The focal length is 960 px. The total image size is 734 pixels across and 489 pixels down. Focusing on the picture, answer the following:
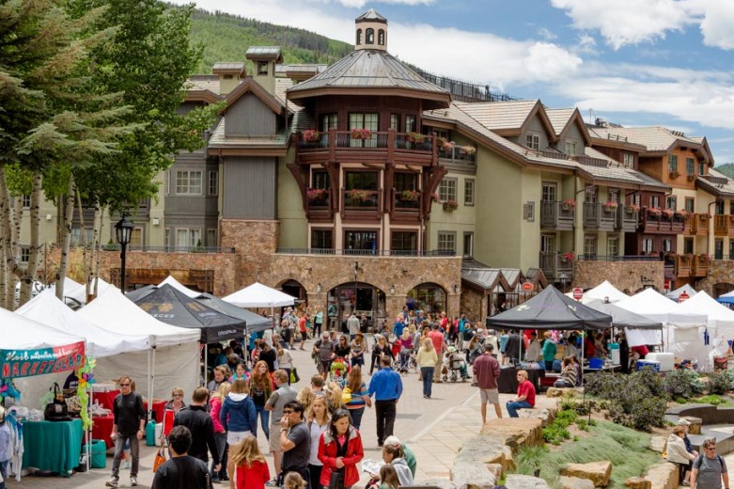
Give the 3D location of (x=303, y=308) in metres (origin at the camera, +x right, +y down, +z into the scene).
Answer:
(-2.76, 2.78, 41.64)

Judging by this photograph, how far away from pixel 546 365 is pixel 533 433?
10384mm

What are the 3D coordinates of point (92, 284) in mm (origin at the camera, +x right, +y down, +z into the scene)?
(-11782, 1720, 41750)

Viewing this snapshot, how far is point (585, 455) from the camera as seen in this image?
17.6m

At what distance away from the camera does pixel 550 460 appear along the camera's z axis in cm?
1658

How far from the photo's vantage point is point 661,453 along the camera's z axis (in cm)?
1962

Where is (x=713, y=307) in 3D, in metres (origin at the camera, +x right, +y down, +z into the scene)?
(11.85, 2.13, 32.38)

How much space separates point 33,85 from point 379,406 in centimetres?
954

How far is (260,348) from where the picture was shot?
22019mm

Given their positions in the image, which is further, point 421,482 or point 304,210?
point 304,210

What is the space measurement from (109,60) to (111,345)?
515 inches

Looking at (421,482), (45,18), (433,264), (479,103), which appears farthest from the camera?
(479,103)

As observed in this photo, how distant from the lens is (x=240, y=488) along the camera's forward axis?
10521 millimetres

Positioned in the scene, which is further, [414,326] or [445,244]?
[445,244]

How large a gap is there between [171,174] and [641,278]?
89.5ft

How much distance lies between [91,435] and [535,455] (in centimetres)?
763

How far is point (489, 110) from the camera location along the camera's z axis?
53313 mm

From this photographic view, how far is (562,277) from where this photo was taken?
50.8 meters

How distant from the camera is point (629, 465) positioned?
17942 millimetres

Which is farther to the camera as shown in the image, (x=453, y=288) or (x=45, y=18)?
(x=453, y=288)

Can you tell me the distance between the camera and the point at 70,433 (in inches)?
594

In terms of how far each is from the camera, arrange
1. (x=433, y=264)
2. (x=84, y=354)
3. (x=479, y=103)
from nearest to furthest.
(x=84, y=354)
(x=433, y=264)
(x=479, y=103)

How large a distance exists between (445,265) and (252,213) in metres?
9.58
